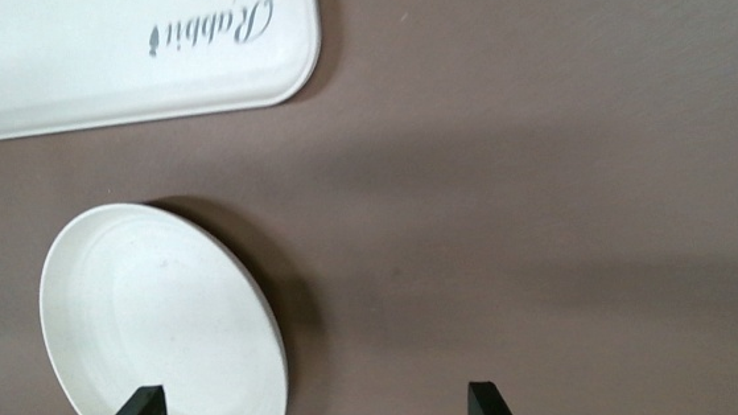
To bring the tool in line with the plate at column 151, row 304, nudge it left.
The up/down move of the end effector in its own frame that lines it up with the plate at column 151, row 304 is 1.1 inches down.
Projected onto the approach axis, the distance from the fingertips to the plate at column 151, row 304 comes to 7.3 inches.
